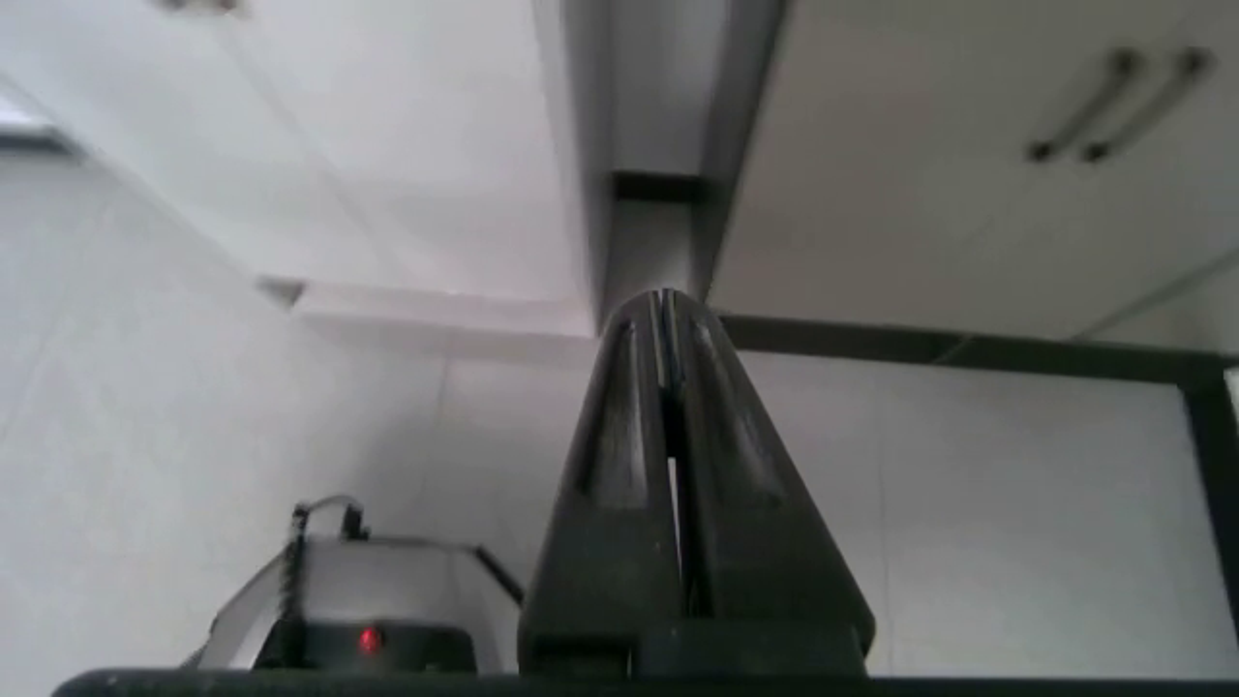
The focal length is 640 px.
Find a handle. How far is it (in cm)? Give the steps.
Location: (1125, 64)
Opposite edges: (1039, 161), (1136, 52)
Span in pixels = √((1136 - 1039)² + (161 - 52)²) = 146 px
Physical span ≈ 13.1 cm
Distance from the camera = focal length × physical span / span in pixels = 640 × 13.1 / 146 = 57.4 cm
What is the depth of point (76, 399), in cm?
111.5
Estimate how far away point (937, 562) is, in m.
1.080
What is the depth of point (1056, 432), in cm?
113.7
